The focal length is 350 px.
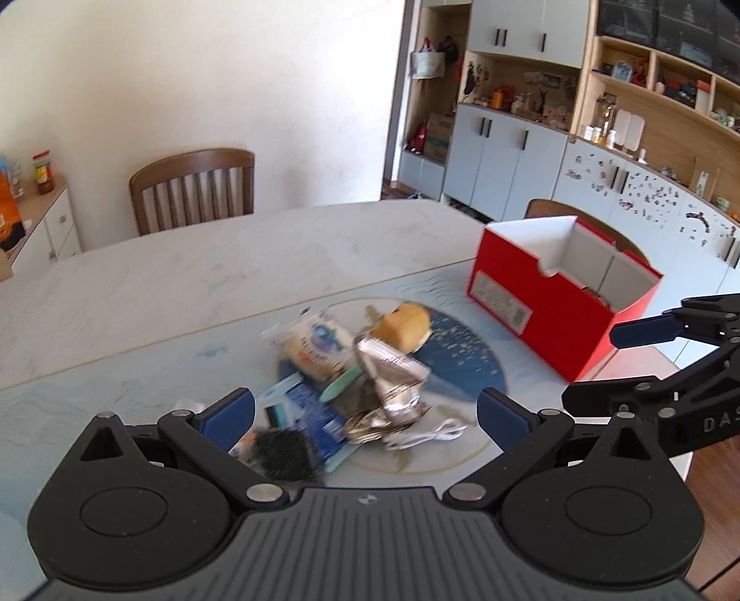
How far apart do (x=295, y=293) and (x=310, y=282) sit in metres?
0.033

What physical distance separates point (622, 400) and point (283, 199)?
1.344 m

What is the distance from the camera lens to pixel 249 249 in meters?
0.526

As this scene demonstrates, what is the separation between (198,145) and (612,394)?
1259 millimetres

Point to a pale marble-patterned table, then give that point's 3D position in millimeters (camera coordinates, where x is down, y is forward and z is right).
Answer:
(231, 268), at (-56, 475, -195)

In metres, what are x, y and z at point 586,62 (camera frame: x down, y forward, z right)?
(-1.467, 1.360, 1.315)

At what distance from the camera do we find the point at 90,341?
1.049 feet

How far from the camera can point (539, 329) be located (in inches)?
15.10

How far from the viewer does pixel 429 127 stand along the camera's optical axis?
8.708ft

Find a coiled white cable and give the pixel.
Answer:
[426,435]

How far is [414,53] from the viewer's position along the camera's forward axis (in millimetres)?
2453

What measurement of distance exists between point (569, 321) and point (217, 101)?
1180mm

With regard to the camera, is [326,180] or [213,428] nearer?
[213,428]

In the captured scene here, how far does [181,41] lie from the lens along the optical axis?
737 mm

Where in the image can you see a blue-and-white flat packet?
[305,416]

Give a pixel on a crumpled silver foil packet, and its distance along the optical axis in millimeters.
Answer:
(393,375), 285 millimeters

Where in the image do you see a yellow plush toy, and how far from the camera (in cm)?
(407, 324), 34.7 cm

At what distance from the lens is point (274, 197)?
50.22 inches

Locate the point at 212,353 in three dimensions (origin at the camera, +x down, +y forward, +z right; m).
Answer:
(0.049, 0.342, -0.164)

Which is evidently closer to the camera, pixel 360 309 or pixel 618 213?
pixel 360 309

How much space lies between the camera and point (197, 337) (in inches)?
14.10
